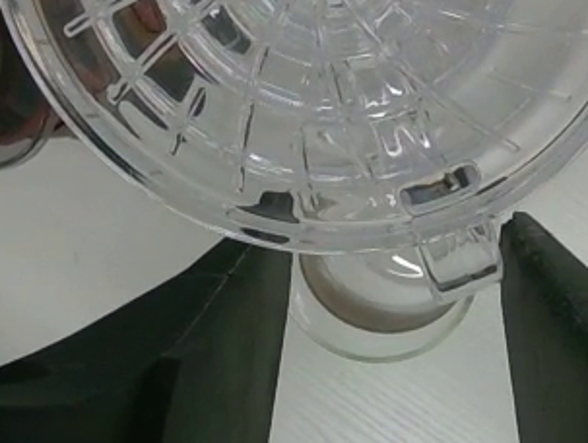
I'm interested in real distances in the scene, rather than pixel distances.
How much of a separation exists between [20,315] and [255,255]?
37.1cm

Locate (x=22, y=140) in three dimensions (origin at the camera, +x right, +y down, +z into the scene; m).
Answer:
(-0.100, -0.031, 0.294)

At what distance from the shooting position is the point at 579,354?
0.082 meters

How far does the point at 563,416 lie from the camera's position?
91 millimetres

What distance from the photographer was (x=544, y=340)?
102 millimetres

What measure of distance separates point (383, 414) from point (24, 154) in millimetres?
227

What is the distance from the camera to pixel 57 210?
445mm

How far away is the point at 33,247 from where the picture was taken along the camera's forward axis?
1.486ft

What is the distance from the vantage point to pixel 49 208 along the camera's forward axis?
44.7 cm

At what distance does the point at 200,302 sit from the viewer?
101 millimetres

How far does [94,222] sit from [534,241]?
1.152 ft

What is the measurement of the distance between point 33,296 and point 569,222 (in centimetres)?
30.0

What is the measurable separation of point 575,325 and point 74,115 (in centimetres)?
7.6

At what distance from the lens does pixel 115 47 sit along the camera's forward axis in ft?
0.405

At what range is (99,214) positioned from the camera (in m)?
0.438

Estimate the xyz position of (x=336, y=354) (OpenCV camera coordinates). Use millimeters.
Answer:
(24, 69, 412)

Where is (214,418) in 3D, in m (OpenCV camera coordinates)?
(-0.009, 0.023, 0.096)
